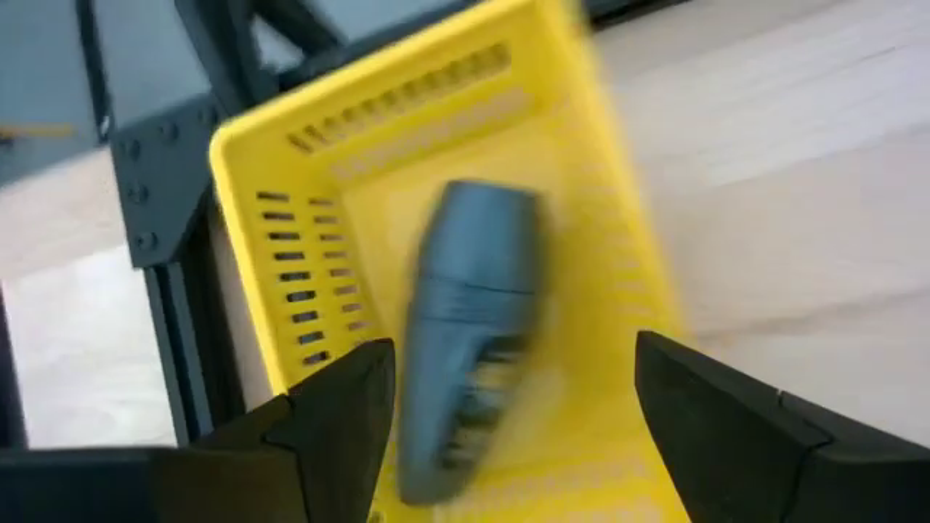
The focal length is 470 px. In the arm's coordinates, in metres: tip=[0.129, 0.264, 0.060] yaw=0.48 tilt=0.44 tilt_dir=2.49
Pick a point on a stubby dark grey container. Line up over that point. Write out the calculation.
Stubby dark grey container: pixel (472, 305)
Spot straight below the gripper: (525, 334)
Gap right in the picture ~ -0.016 m
Gap up in the picture ~ 0.009 m
Picture right, in the arm's axes = (cos(yaw), sin(yaw)) = (cos(0.48), sin(0.48)) = (0.887, 0.462)
Picture up, in the arm's axes = (-sin(yaw), cos(yaw)) = (-0.462, 0.887)
Move = gap right * picture right + gap up * picture up = -0.016 * (0.887, 0.462) + 0.009 * (-0.462, 0.887) = (-0.018, 0.001) m
New position = tip + move = (0.129, 0.264) + (-0.018, 0.001) = (0.111, 0.265) m
Distance to move = sqrt((-0.018)**2 + 0.001**2) = 0.018 m
Lined up before moving (within 0.02 m)? 0.018 < 0.02, so yes
